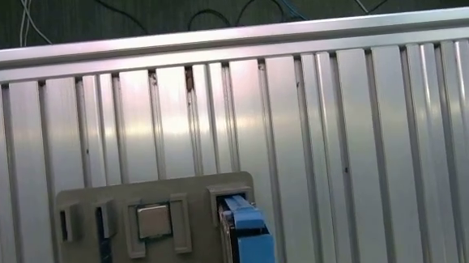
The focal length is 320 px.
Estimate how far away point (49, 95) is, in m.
0.35
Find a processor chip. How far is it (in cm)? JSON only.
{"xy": [154, 220], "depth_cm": 32.7}
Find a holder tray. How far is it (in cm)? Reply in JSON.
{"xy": [81, 203], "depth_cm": 33.5}
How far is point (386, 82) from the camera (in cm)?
35.4
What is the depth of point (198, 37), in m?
0.35
